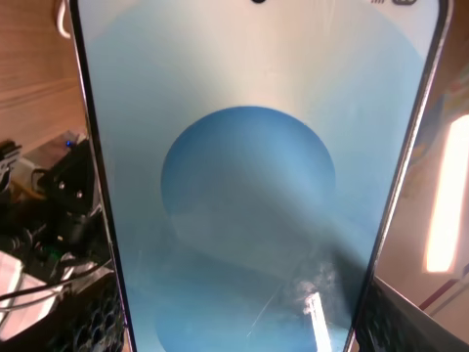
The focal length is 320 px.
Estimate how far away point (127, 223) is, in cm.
7.7
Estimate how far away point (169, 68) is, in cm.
6.4
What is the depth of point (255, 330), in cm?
9.0
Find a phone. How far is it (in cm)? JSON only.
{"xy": [255, 96], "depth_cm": 6.5}
